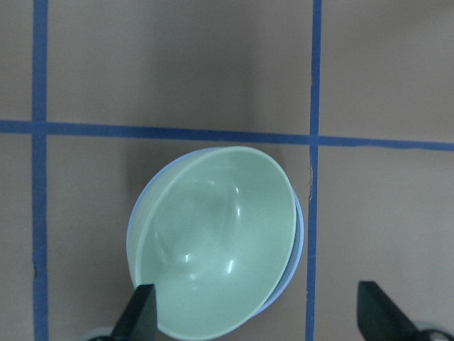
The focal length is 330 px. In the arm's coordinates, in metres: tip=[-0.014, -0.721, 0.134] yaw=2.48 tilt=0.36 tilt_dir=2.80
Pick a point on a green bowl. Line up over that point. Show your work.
Green bowl: pixel (211, 226)
Going straight down, the gripper lands at: (193, 239)
Error right in the image ≈ 0.017 m
Error up in the image ≈ 0.009 m
Image right, in the arm's axes = (cos(yaw), sin(yaw)) = (cos(2.48), sin(2.48)) = (-0.789, 0.614)
Image up, in the arm's axes = (-sin(yaw), cos(yaw)) = (-0.614, -0.789)
Move = error right * image right + error up * image up = 0.017 * (-0.789, 0.614) + 0.009 * (-0.614, -0.789) = (-0.019, 0.003) m
New position = tip + move = (-0.014, -0.721) + (-0.019, 0.003) = (-0.033, -0.718) m
Length of the move = sqrt((-0.019)^2 + 0.003^2) = 0.019 m
Lined up before the move (within 0.02 m)? 0.019 < 0.02, so yes
